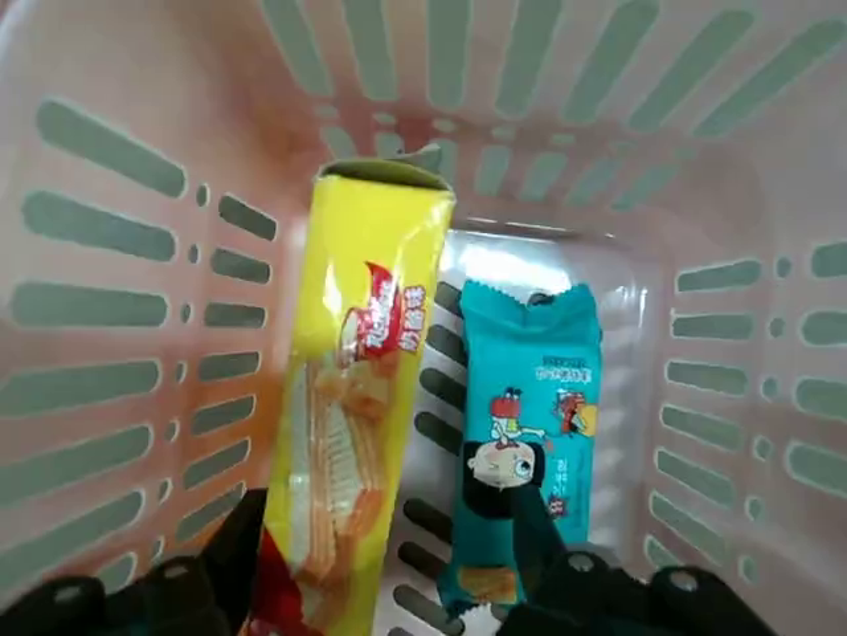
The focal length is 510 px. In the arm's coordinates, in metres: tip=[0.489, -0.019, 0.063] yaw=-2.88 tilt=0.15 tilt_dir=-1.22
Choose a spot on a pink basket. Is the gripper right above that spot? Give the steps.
Pink basket: at (119, 278)
Where the gripper would land: (397, 500)
Gap right in the picture ≈ -0.058 m
Gap up in the picture ≈ 0.063 m
Picture right, in the arm's axes = (cos(yaw), sin(yaw)) = (cos(-2.88), sin(-2.88)) = (-0.966, -0.259)
Picture up, in the arm's axes = (-sin(yaw), cos(yaw)) = (0.259, -0.966)
Move = gap right × picture right + gap up × picture up = -0.058 × (-0.966, -0.259) + 0.063 × (0.259, -0.966) = (0.072, -0.046) m
Goal = tip + move = (0.489, -0.019) + (0.072, -0.046) = (0.561, -0.065) m
Length of the move = √(0.072² + (-0.046)²) = 0.085 m
Lined up (within 0.02 m)? 0.085 ≥ 0.02, so no
